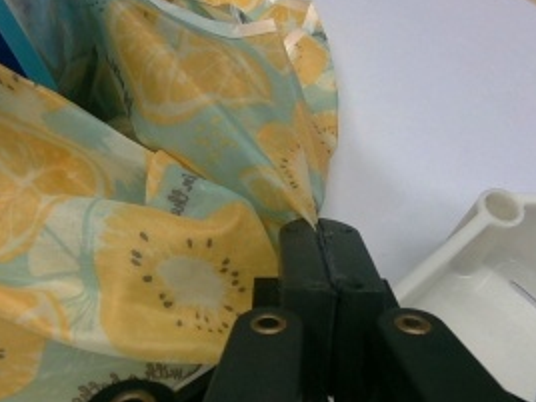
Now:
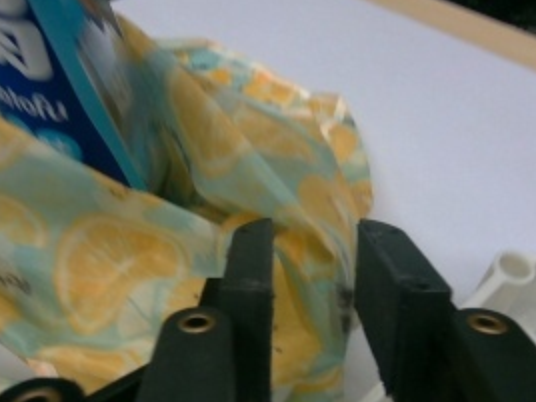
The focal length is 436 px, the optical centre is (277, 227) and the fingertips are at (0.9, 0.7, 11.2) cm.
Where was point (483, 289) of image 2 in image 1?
[460, 234]
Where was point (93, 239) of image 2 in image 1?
out of view
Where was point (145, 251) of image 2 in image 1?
[55, 164]
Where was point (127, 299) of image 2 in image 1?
[40, 226]
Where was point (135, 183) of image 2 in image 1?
[32, 69]
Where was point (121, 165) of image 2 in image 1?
[7, 38]
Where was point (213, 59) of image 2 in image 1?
out of view
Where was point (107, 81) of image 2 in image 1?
out of view
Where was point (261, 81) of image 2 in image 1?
out of view
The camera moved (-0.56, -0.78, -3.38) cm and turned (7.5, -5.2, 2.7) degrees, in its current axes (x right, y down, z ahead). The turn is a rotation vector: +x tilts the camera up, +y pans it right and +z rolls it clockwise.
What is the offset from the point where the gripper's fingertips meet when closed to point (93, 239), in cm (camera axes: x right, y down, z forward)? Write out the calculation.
Match in image 1: out of view, so can't triangulate
Depth by eye ≈ 15.8 cm
Right of the camera = (x - centre x) * depth / focal length = (93 - 277) * 15.8 / 436 = -6.7 cm
Down from the camera = (y - centre y) * depth / focal length = (239 - 227) * 15.8 / 436 = 0.4 cm
Offset = (right, down, depth) - fingertips = (-6.7, 0.4, 15.8) - (0.9, 0.7, 11.2) = (-7.6, -0.3, 4.6) cm
Between the fingers? no
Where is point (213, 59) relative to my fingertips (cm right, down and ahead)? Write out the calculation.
Match in image 1: out of view, so can't triangulate
Depth by eye ≈ 32.3 cm
Right of the camera = (x - centre x) * depth / focal length = (213 - 277) * 32.3 / 436 = -4.7 cm
Down from the camera = (y - centre y) * depth / focal length = (59 - 227) * 32.3 / 436 = -12.4 cm
Offset = (right, down, depth) - fingertips = (-4.7, -12.4, 32.3) - (0.9, 0.7, 11.2) = (-5.6, -13.1, 21.1) cm
Between the fingers? no
